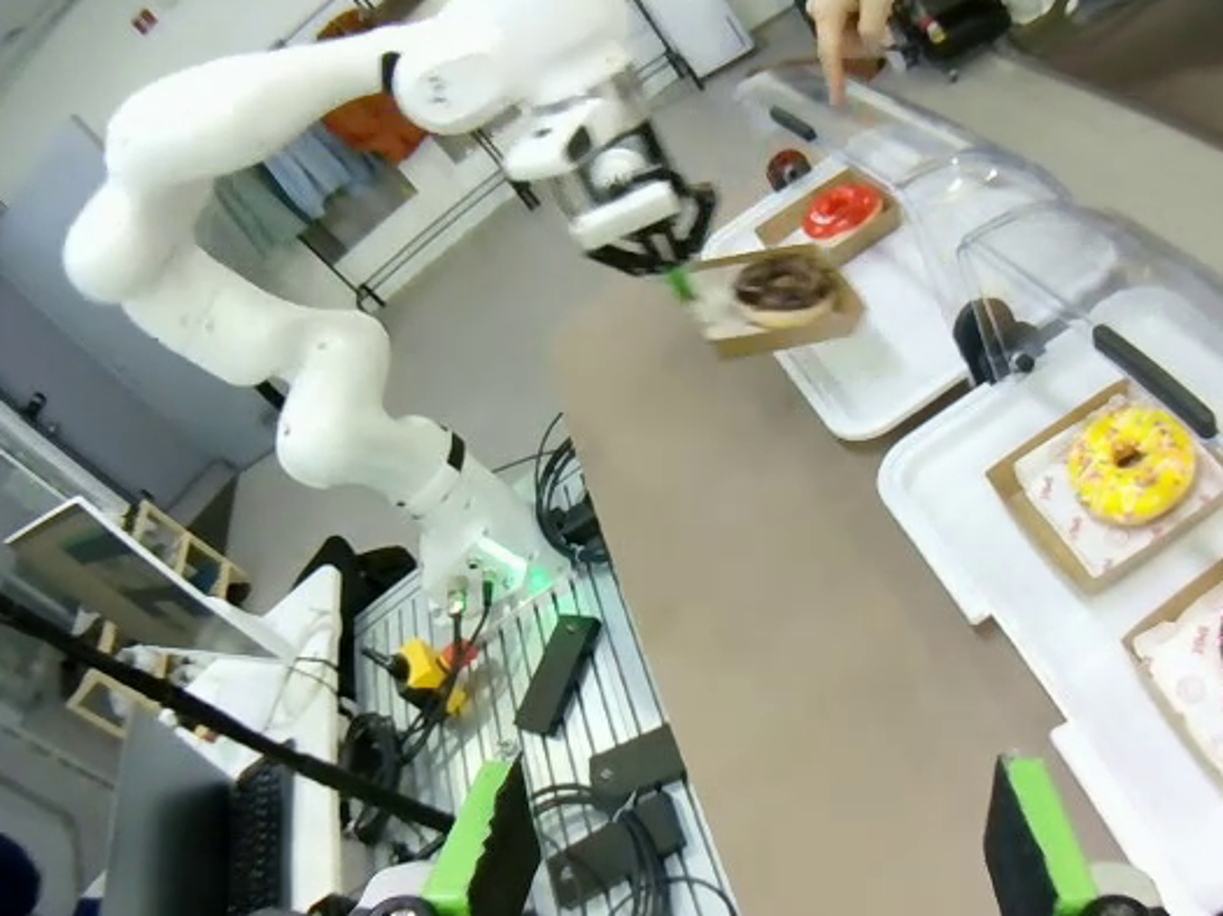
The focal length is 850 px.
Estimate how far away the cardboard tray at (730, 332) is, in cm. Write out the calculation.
Real size ~ 14.2 cm
Opposite edges: (694, 313), (852, 287)
Size in the image = sqrt((852 - 694)**2 + (313 - 287)**2) = 160 px
Depth = focal length * real size / size in the image = 850 * 14.2 / 160 = 75.4 cm
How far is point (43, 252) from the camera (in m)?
3.16
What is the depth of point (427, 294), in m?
3.70
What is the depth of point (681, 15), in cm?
326.7
